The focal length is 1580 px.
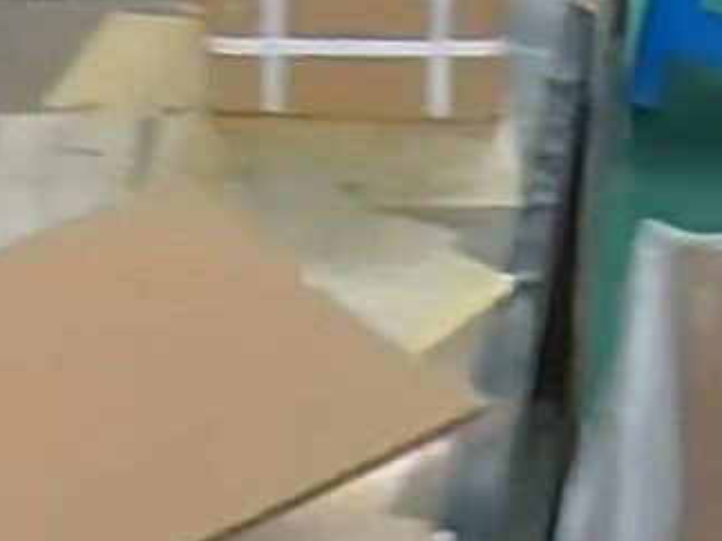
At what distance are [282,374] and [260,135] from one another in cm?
40.8

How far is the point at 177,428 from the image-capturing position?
2.400 ft

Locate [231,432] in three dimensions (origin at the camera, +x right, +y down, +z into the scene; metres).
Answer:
(-0.059, 0.074, 0.733)

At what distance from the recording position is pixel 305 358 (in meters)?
0.756

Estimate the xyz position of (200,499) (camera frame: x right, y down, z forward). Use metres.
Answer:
(-0.072, 0.103, 0.715)

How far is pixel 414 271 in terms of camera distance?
97.8cm

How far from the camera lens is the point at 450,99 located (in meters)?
1.129

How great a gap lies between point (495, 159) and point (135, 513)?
46.7 centimetres

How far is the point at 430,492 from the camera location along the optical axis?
842 millimetres

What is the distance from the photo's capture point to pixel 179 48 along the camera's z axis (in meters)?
1.227

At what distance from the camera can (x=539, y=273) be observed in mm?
1014

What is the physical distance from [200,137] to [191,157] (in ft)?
0.093

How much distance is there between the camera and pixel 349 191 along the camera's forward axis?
1.074 m

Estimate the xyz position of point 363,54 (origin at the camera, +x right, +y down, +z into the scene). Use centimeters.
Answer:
(0.2, -15.2, 111.3)

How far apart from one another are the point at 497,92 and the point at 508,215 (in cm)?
12.0

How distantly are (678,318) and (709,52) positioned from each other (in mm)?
1965

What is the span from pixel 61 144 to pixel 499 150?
1.005 feet

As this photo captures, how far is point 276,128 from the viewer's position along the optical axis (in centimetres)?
113.6
